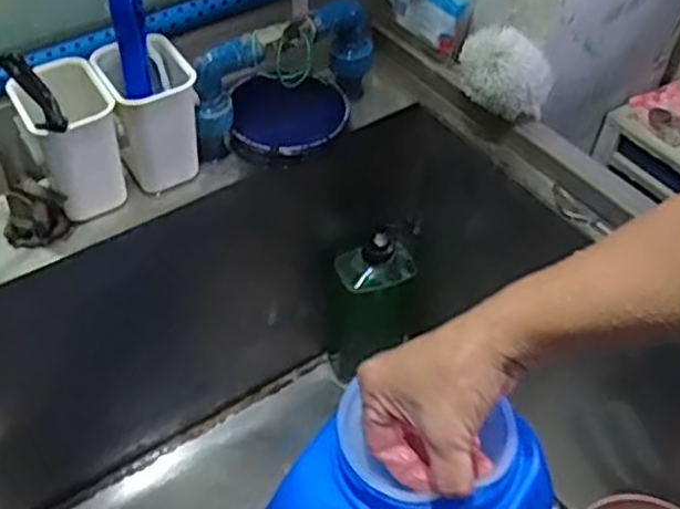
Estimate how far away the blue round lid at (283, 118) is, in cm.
74.3
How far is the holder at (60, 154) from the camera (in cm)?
65.3
